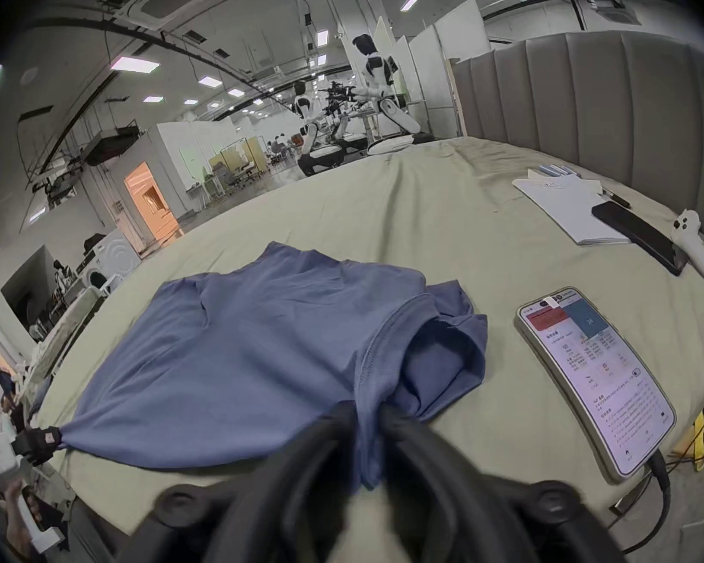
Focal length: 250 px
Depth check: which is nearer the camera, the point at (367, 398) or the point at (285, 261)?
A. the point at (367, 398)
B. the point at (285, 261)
A
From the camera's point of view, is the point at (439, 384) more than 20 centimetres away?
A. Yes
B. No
B
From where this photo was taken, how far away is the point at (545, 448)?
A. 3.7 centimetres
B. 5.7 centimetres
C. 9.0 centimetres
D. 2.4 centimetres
C
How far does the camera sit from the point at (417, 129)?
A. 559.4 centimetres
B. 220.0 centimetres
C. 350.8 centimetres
B
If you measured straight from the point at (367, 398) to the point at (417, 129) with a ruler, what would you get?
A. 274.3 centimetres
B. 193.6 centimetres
A
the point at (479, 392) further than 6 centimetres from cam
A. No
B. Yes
B
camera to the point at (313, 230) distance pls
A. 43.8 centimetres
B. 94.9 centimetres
A
